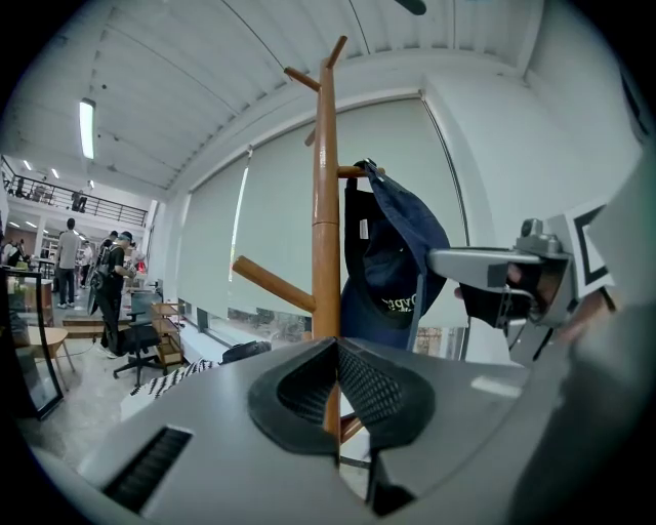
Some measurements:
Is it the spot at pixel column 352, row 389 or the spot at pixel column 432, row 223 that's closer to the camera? the spot at pixel column 352, row 389
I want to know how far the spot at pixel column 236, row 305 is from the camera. 1.21 meters
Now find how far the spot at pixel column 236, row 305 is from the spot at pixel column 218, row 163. 1.78 meters
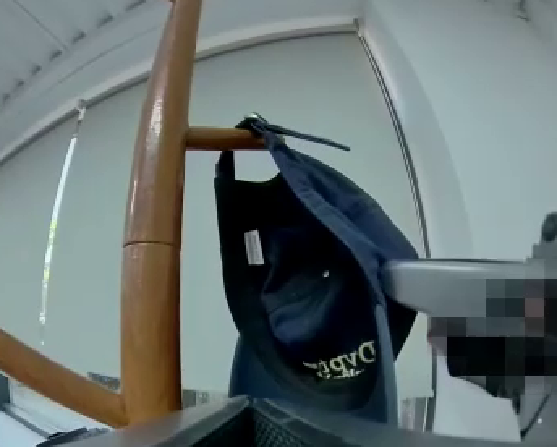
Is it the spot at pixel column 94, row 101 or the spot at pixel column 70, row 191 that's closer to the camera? the spot at pixel column 70, row 191
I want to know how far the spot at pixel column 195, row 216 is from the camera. 0.90 meters
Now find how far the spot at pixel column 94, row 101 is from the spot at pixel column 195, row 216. 1.23 meters
